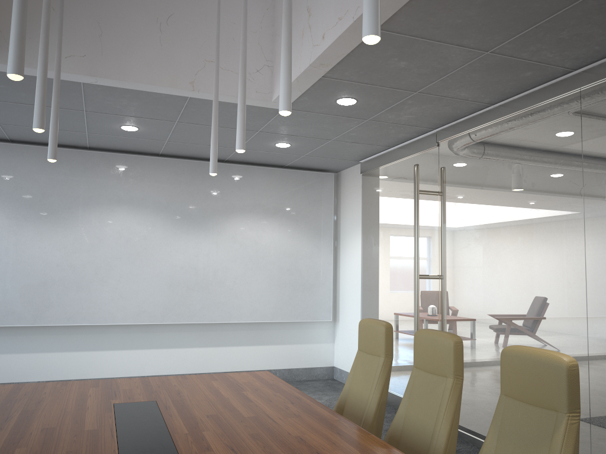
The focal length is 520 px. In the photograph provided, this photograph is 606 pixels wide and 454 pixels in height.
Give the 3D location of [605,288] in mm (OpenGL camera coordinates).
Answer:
(2385, -483, -4134)

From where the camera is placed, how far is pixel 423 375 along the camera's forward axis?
10.9 ft

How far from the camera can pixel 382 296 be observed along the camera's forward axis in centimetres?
738

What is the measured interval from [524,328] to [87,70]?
467 centimetres

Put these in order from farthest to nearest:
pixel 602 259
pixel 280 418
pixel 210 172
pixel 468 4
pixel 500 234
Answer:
1. pixel 500 234
2. pixel 210 172
3. pixel 602 259
4. pixel 468 4
5. pixel 280 418

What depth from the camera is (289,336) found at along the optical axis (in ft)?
28.2

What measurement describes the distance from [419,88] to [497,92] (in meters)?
0.76

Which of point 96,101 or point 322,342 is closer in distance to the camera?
point 96,101

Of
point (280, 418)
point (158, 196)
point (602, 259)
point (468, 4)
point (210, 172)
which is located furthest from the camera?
point (158, 196)

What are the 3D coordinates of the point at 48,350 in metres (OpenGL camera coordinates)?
(-3.54, -1.73, -7.31)

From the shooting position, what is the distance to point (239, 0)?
532 cm

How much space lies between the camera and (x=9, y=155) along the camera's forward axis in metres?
7.13

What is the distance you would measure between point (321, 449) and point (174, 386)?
1.70 metres

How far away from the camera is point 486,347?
17.6ft

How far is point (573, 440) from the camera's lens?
2.29 meters

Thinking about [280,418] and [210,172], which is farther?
[210,172]

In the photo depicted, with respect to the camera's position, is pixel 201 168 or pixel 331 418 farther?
pixel 201 168

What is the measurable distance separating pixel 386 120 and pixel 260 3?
187 cm

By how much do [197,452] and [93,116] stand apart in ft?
15.3

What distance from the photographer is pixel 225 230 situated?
813cm

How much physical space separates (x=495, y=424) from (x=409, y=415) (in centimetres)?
74

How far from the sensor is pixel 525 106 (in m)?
4.98

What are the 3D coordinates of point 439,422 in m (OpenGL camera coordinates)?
(0.78, -1.12, -3.02)
